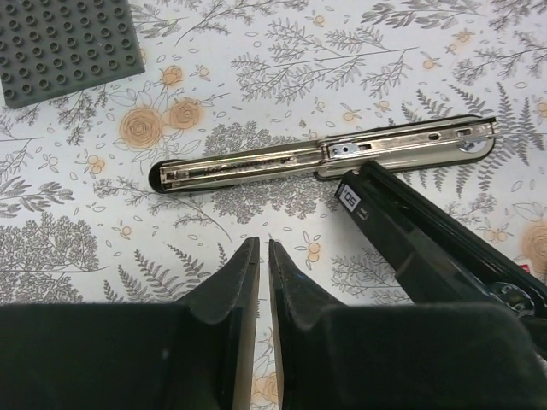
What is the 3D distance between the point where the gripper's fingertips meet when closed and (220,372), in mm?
91

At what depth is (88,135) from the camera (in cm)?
30.1

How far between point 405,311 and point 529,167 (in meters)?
0.335

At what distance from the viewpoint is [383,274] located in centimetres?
28.2

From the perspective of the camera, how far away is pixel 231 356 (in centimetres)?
6.9

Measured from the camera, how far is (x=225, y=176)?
269 millimetres

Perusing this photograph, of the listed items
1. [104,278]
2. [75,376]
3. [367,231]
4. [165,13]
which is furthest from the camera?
[165,13]

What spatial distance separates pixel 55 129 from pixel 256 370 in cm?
27.8

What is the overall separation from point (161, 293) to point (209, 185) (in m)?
0.101

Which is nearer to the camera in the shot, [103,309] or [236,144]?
[103,309]

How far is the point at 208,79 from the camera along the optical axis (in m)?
0.304

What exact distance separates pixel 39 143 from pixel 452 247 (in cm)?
34.7

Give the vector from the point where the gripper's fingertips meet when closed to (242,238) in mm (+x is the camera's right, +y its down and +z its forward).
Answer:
(-20, 8, 138)

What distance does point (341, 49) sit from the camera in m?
0.303

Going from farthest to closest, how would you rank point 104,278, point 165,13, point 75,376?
point 165,13, point 104,278, point 75,376

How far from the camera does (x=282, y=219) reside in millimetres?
289

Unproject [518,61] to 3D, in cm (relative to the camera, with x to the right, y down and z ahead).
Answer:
(22.6, -13.1, 29.8)

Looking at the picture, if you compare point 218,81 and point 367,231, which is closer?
point 367,231

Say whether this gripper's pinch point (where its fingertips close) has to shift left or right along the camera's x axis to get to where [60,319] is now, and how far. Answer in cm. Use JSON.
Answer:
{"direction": "left", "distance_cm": 1.9}

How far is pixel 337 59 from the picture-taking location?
0.992ft

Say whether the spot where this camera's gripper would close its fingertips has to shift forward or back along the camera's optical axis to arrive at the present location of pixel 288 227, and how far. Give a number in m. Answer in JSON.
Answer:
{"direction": "forward", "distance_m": 0.138}

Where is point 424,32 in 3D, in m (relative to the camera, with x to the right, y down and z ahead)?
(0.144, -0.160, 0.303)

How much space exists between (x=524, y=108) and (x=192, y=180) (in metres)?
0.296

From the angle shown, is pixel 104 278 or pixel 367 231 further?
pixel 104 278

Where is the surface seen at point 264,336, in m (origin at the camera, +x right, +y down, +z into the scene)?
(-0.002, 0.107, 0.279)

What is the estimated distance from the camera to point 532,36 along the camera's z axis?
0.300 meters

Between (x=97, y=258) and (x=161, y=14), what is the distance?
232 mm
